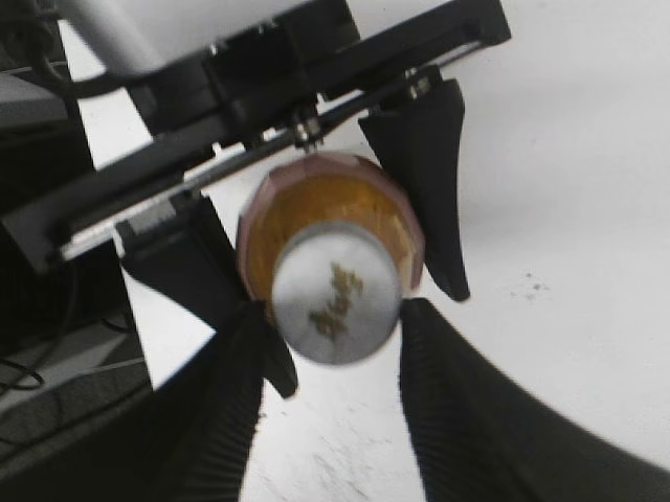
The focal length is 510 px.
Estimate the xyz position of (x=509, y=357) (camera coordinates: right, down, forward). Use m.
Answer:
(0.113, 0.083, 0.341)

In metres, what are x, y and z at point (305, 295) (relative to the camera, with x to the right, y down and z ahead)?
(-0.007, 0.013, 0.108)

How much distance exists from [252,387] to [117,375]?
4.030ft

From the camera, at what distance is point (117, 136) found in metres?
0.325

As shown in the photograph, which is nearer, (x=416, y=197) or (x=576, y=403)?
(x=416, y=197)

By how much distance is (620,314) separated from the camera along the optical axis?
0.340m

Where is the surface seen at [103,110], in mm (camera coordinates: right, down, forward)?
(-146, -76, 324)

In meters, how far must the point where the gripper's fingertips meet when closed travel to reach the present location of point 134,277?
0.058

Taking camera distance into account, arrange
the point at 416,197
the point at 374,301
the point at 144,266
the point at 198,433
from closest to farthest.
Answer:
the point at 198,433 < the point at 374,301 < the point at 144,266 < the point at 416,197

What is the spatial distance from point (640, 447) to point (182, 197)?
35.5 cm

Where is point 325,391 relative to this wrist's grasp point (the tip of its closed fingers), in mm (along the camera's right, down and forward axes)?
(-7, 81, 219)

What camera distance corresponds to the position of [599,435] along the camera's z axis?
1.144 feet

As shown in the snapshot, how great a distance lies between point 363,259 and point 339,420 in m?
0.264

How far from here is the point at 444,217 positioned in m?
0.161

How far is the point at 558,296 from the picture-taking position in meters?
0.337

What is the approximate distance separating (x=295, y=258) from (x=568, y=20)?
291 millimetres

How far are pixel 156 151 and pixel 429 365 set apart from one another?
0.291ft

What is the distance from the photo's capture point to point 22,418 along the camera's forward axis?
120.4cm

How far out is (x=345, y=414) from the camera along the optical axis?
1.125ft

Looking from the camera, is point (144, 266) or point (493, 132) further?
point (493, 132)

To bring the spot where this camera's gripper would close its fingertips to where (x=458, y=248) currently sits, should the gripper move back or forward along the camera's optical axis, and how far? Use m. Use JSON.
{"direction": "forward", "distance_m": 0.045}

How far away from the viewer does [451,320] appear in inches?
13.29

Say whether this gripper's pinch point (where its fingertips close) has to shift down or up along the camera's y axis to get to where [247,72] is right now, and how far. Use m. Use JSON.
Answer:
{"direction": "up", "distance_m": 0.061}

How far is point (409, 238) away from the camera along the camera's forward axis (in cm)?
15.2

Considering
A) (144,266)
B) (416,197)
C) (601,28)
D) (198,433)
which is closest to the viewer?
(198,433)

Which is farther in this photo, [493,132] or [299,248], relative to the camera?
[493,132]

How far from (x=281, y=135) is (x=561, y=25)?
9.65 inches
